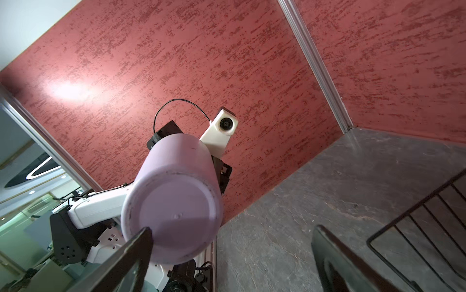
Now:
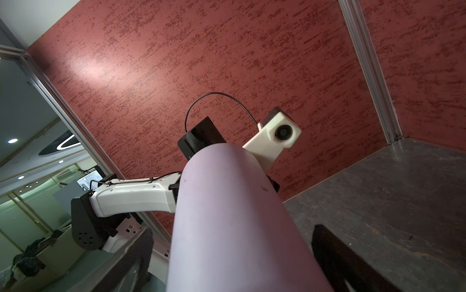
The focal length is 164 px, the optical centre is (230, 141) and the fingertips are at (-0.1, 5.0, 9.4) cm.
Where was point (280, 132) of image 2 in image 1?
[224, 124]
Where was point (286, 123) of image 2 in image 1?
[226, 116]
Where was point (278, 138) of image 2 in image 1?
[223, 128]
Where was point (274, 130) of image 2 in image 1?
[218, 122]
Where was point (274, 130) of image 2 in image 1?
[218, 122]
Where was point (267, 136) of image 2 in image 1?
[214, 128]
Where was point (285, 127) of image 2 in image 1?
[226, 119]
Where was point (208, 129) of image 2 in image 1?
[173, 131]
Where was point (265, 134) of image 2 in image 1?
[213, 126]
